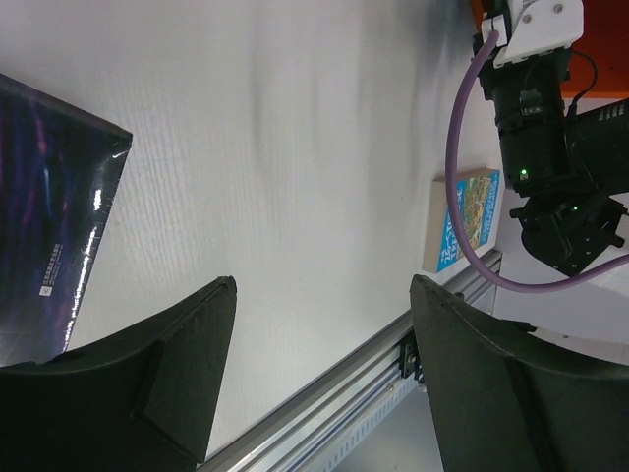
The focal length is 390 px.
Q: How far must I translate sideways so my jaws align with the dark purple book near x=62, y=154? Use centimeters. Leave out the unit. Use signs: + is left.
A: +11.6
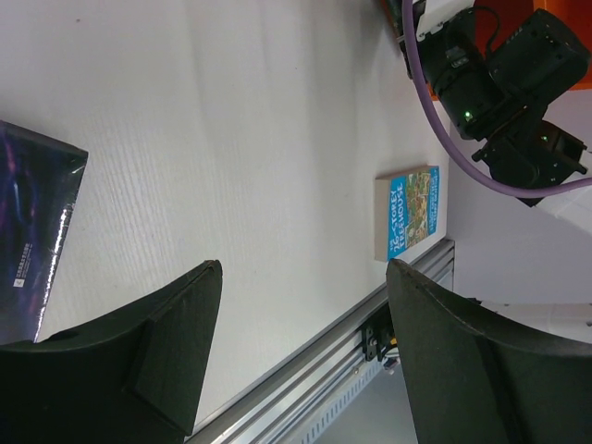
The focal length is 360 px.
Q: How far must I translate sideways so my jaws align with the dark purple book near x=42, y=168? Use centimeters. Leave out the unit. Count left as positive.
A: +14.8
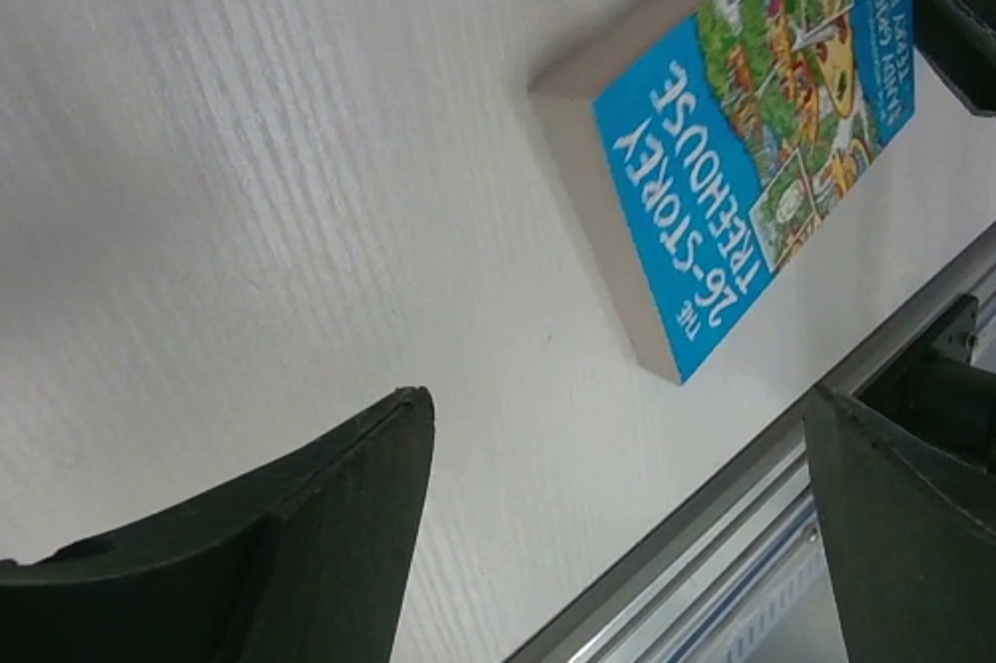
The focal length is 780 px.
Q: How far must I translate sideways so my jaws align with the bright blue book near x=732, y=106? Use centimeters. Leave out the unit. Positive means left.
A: -4.0
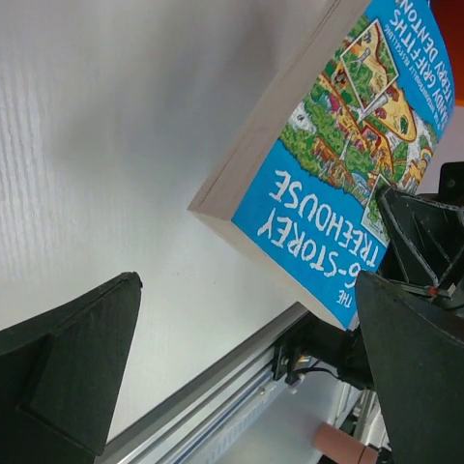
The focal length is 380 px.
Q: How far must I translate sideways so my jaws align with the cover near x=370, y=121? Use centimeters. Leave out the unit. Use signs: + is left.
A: -7.7
